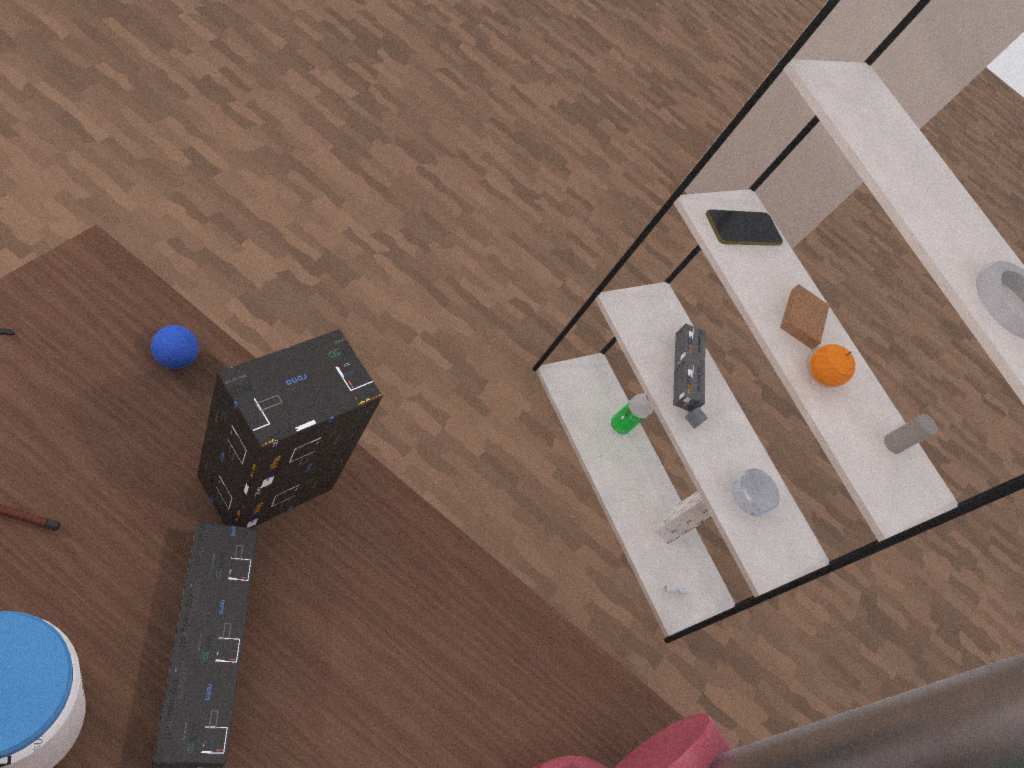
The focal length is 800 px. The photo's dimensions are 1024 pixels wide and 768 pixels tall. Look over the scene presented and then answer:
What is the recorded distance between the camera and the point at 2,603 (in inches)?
23.29

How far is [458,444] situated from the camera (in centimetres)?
166.8

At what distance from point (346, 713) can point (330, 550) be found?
5.41 inches

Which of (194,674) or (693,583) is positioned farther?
(693,583)

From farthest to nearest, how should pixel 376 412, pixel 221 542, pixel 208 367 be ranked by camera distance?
pixel 376 412, pixel 208 367, pixel 221 542

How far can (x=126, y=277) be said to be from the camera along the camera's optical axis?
30.03 inches

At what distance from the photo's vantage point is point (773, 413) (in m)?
2.096

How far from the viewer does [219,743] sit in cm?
56.6

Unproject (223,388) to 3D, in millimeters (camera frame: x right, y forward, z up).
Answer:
(-201, 556, -3)

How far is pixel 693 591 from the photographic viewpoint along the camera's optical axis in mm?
1701

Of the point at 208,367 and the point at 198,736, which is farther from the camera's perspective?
the point at 208,367

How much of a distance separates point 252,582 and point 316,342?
0.223 m

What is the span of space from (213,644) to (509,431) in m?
1.164

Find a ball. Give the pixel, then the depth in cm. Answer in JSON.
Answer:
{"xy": [174, 347], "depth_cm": 70.7}

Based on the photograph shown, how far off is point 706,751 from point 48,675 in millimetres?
396

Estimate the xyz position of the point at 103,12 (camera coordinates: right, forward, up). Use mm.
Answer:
(-962, 1874, 875)

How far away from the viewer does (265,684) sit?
0.634 m

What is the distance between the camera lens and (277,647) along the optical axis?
0.651 meters
